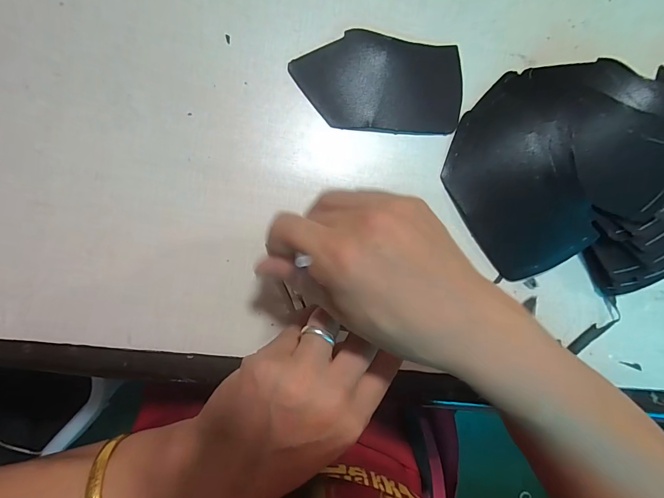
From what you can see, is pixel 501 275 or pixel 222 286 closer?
pixel 222 286

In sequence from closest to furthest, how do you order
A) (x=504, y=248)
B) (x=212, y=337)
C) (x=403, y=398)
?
(x=212, y=337) → (x=504, y=248) → (x=403, y=398)

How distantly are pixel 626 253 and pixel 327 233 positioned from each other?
245mm

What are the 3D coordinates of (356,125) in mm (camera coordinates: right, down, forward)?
(19, -94, 271)

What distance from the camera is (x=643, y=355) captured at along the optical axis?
0.942 ft

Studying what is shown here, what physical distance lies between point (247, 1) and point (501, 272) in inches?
11.18

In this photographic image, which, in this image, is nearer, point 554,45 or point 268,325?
point 268,325

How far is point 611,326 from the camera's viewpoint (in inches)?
11.09

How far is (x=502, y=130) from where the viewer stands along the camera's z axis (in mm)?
271

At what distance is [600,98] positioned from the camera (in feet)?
0.838

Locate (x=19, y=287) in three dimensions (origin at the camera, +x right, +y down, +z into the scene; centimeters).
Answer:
(-20.8, 2.5, 23.6)

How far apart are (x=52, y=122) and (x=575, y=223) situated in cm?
38.0

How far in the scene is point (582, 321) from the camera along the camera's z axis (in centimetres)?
28.3

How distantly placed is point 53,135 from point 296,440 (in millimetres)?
254

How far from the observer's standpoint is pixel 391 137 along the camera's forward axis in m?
0.274

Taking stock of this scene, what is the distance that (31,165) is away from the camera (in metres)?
0.240

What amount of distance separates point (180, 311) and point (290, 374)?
0.359 feet

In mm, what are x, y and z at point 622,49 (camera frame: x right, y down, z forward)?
(245, -168, 299)

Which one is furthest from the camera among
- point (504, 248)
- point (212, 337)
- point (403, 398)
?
point (403, 398)

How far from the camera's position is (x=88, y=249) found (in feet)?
0.803

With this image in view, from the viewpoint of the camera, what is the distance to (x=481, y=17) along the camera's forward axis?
28.9cm

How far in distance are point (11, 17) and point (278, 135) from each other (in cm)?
19.4
